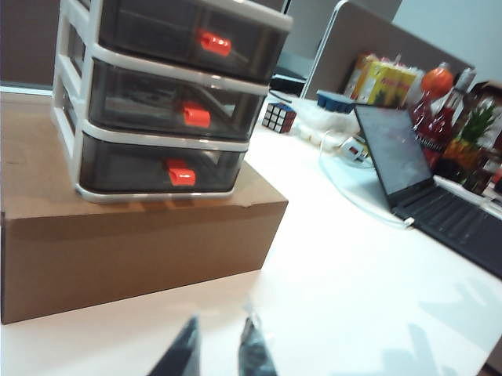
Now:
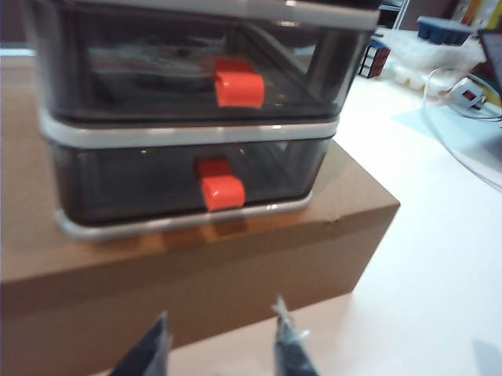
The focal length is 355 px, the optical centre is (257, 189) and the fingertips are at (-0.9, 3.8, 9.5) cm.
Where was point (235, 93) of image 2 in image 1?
[195, 119]
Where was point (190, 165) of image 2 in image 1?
[161, 162]
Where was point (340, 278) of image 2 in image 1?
[253, 253]
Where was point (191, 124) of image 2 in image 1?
[168, 135]
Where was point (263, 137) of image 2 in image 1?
[207, 147]
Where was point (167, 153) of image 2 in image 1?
[150, 152]
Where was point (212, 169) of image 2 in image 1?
[175, 164]
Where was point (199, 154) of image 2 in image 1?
[167, 157]
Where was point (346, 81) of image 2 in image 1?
[252, 123]
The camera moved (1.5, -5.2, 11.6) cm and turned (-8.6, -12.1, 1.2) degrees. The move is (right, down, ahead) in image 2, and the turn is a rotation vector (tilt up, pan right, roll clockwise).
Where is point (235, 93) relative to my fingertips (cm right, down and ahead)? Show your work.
In image 1: (195, 119)
Lens distortion: small
Corrected for the turn = (195, 119) rotated by (8.6, 12.1, -1.2) degrees = (268, 63)
Disparity in x = 268 − 235 = 33 px
Pixels from centre = 268 − 257 = 11 px
Depth = (focal length × move right − pixels from centre × move ahead) ÷ disparity = (355 × 1.5 − 11 × 11.6) ÷ 33 = (532.5 − 127.6) ÷ 33 = 404.9 ÷ 33 = 12.3 cm
Right of the camera = (x − centre x) × depth ÷ focal length = (235 − 257) × 12.3 ÷ 355 = -0.8 cm
Down from the camera = (y − centre y) × depth ÷ focal length = (93 − 189) × 12.3 ÷ 355 = -3.3 cm
Offset = (right, down, depth) − fingertips = (-0.8, -3.3, 12.3) − (-0.9, 3.8, 9.5) = (0.1, -7.1, 2.8) cm
Between the fingers? no
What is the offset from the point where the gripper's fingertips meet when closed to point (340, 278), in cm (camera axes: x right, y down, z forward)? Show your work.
In image 1: (253, 253)
Lens distortion: small
Corrected for the turn = (253, 253) rotated by (8.6, 12.1, -1.2) degrees = (329, 199)
Disparity in y = 199 − 278 = -79 px
Pixels from centre = 199 − 189 = 10 px
Depth = (focal length × move down − pixels from centre × move ahead) ÷ disparity = (355 × (-5.2) − 10 × 11.6) ÷ (-79) = (-1846 − 116) ÷ (-79) = -1962 ÷ (-79) = 24.8 cm
Right of the camera = (x − centre x) × depth ÷ focal length = (340 − 257) × 24.8 ÷ 355 = 5.8 cm
Down from the camera = (y − centre y) × depth ÷ focal length = (278 − 189) × 24.8 ÷ 355 = 6.2 cm
Offset = (right, down, depth) − fingertips = (5.8, 6.2, 24.8) − (-0.9, 3.8, 9.5) = (6.7, 2.4, 15.3) cm
Between the fingers? no
